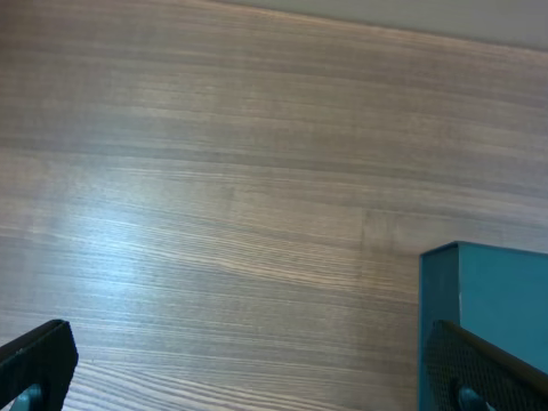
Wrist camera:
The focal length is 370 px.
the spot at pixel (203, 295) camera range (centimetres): 41.5
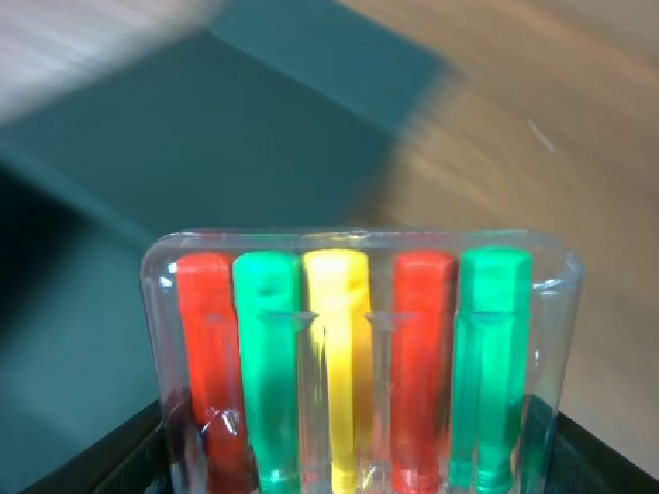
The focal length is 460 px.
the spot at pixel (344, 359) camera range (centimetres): 8.1
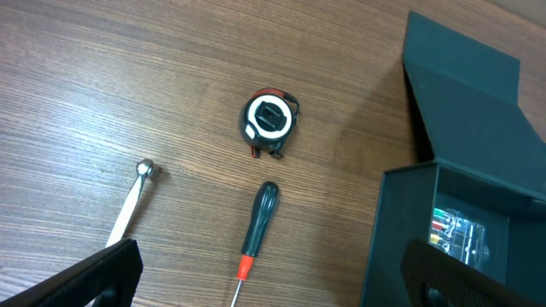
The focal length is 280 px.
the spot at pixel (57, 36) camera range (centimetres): 27.8
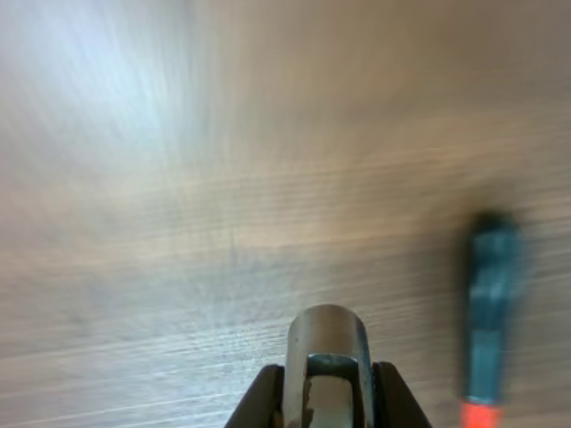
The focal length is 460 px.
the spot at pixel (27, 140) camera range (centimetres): 16.3
